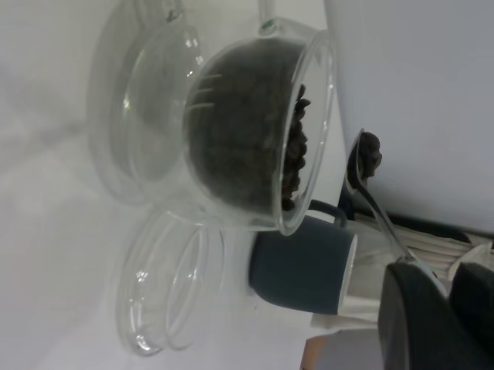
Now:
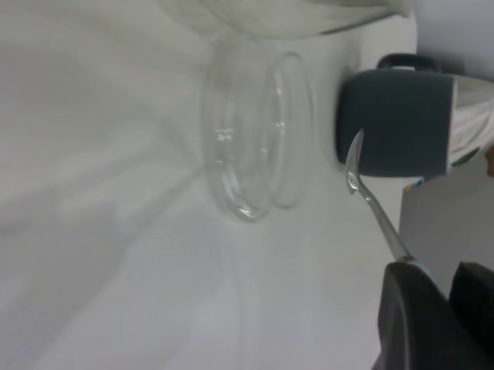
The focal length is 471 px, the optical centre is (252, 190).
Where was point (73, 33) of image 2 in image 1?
[25, 216]
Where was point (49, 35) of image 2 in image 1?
[6, 220]
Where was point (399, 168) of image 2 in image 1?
[298, 303]
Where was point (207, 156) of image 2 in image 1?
[119, 296]
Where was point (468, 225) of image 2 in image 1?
[375, 340]
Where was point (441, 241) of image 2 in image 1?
[349, 353]
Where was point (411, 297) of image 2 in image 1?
on the gripper
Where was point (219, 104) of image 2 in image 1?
[140, 252]
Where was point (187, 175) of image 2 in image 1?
[97, 315]
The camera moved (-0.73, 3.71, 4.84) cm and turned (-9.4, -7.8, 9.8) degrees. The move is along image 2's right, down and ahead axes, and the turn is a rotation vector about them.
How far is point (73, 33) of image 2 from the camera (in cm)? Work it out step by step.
Match in image 1: (25, 216)
Lens distortion: small
Without the rotation = (25, 216) rotated by (9.4, 7.8, -9.8) degrees = (100, 170)
Disparity in y = 170 - 33 = 137 px
Pixels from centre = 170 - 190 = -20 px
Depth = (focal length * move down - pixels from centre * move ahead) / disparity = (471 * 3.71 - (-20) * 4.84) / 137 = (1747.41 - (-96.8)) / 137 = 1844.21 / 137 = 13.5 cm
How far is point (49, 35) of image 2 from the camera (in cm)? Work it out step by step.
Match in image 1: (6, 220)
Lens distortion: small
Without the rotation = (6, 220) rotated by (9.4, 7.8, -9.8) degrees = (85, 177)
Disparity in y = 177 - 35 = 142 px
Pixels from centre = 177 - 190 = -13 px
Depth = (focal length * move down - pixels from centre * move ahead) / disparity = (471 * 3.71 - (-13) * 4.84) / 142 = (1747.41 - (-62.92)) / 142 = 1810.33 / 142 = 12.7 cm
